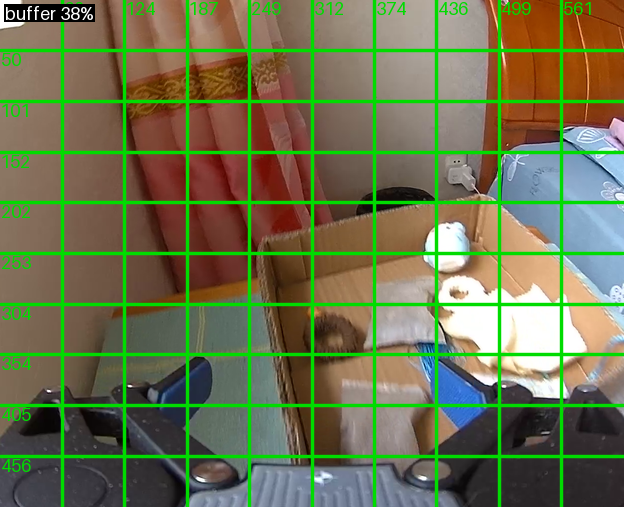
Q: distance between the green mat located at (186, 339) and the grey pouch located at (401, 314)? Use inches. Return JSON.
{"answer_in": 8.5}
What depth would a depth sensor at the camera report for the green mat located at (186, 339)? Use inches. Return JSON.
{"answer_in": 14.2}
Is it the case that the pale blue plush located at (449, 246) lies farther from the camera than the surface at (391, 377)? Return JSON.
{"answer": true}
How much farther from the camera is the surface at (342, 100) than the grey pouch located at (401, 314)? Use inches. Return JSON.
{"answer_in": 28.3}
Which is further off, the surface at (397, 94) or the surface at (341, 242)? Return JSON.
{"answer": "surface at (397, 94)"}
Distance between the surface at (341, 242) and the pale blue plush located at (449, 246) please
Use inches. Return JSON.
{"answer_in": 4.3}
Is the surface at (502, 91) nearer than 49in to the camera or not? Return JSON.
{"answer": true}
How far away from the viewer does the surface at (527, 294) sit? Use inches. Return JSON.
{"answer_in": 12.8}
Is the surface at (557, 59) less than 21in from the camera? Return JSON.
{"answer": false}
